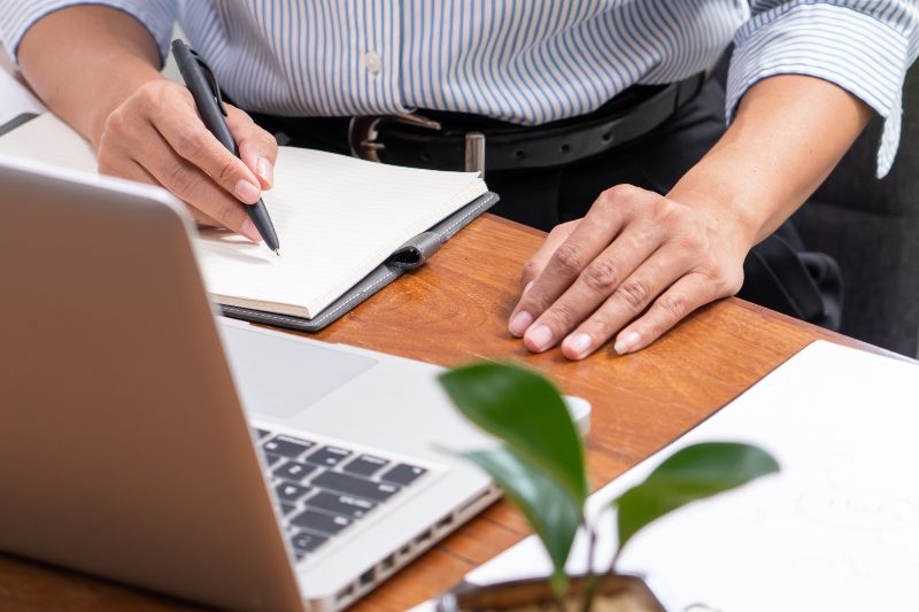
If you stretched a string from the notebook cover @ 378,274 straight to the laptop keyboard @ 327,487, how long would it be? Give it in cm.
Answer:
Looks like 25.5 centimetres.
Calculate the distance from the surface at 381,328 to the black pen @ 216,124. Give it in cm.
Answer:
That's roughly 21.1 centimetres.
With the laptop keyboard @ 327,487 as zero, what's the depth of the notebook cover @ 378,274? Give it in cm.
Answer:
That's about 23.1 centimetres.
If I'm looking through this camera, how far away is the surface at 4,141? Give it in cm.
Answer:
Maybe 130.1 centimetres.
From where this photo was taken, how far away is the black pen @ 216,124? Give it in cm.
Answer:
Somewhere near 119.5 centimetres.
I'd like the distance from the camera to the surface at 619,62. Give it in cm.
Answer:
Looks like 136.8 centimetres.
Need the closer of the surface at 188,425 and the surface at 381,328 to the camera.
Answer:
The surface at 188,425, by the look of it.
